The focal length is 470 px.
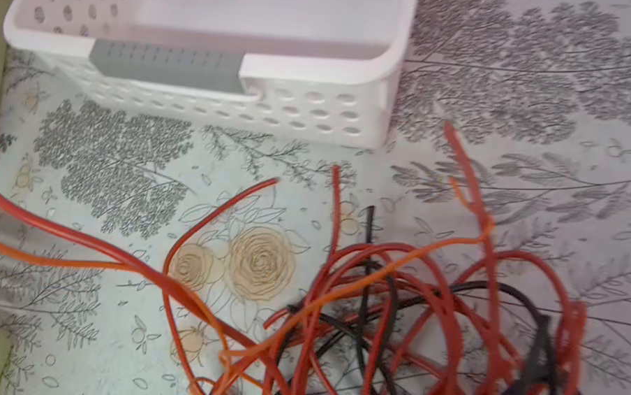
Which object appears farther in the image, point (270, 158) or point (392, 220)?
point (270, 158)

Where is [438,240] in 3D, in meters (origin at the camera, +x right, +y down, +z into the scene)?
(0.058, 0.020, 0.244)

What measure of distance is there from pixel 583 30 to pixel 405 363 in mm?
191

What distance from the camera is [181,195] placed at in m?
0.273

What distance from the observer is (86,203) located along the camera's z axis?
280mm

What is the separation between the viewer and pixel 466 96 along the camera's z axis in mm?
270

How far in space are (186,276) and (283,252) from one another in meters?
0.056

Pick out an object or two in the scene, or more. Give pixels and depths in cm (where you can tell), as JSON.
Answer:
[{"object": "cables", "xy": [380, 372]}, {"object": "white perforated basket", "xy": [205, 68], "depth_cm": 20.0}]

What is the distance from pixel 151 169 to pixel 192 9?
0.115m

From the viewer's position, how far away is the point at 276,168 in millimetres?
272

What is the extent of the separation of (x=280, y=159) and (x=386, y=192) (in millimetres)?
62

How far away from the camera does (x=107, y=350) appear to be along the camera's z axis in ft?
0.803

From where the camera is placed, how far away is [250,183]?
0.886 ft

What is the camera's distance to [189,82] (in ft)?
0.694

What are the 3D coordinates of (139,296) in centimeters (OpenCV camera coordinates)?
(-10.0, 5.3, 25.4)

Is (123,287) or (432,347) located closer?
(432,347)

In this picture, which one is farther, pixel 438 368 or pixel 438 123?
pixel 438 123

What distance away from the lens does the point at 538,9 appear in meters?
0.284
